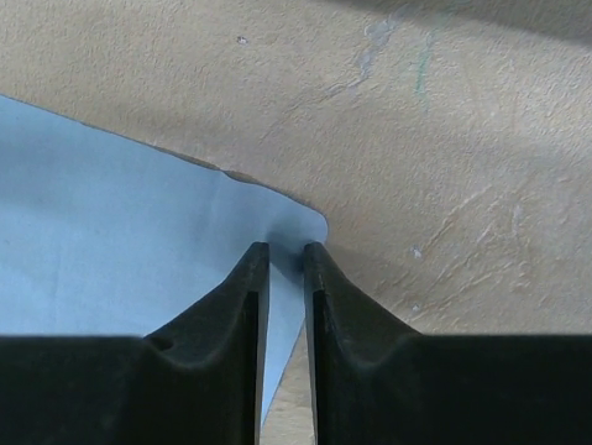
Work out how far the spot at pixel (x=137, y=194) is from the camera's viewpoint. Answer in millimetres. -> 154 millimetres
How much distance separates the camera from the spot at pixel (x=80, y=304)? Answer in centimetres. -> 17.9 centimetres
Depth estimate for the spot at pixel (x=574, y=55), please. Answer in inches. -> 4.6 inches
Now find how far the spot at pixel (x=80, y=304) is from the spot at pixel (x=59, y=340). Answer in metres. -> 0.158 metres
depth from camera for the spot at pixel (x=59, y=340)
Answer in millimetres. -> 35 millimetres
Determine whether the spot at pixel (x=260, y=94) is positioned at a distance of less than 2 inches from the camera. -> No
